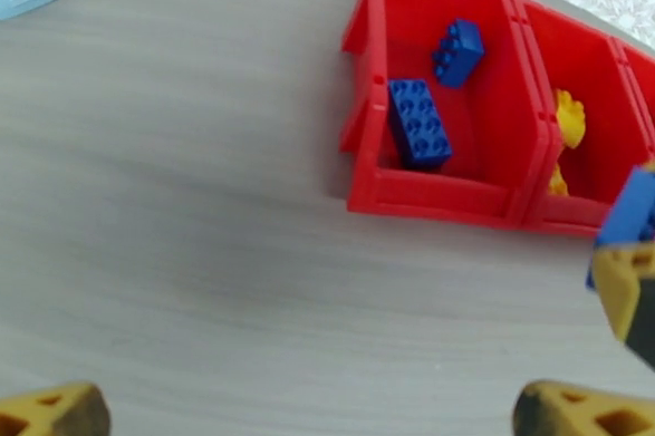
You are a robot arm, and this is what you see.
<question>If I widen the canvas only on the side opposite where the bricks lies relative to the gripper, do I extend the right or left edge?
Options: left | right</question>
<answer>left</answer>
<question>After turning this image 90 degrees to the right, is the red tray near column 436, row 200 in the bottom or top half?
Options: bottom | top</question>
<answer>bottom</answer>
